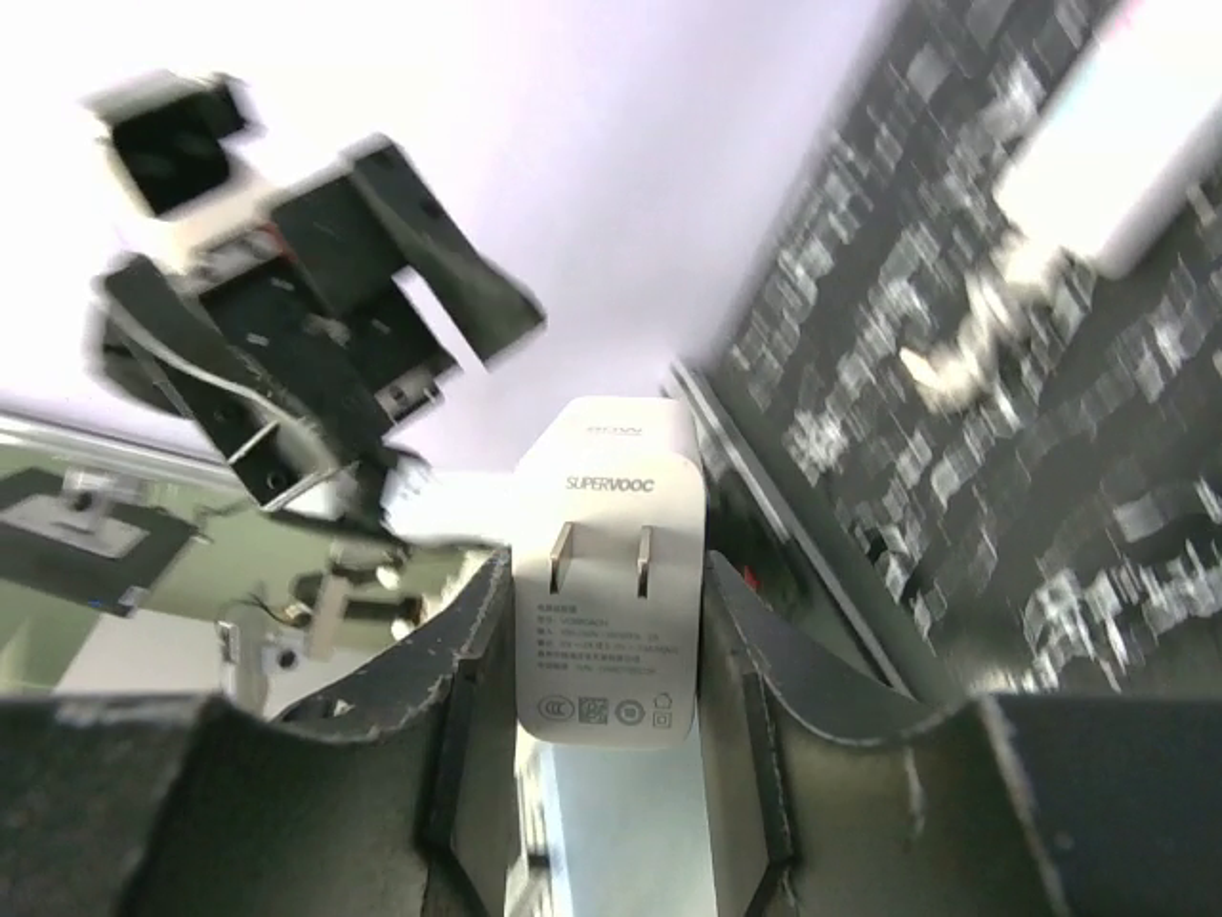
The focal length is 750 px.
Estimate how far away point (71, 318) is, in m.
0.74
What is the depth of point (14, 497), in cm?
74.5
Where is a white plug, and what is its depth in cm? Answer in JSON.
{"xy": [608, 533], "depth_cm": 11.9}
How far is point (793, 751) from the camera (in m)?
0.06
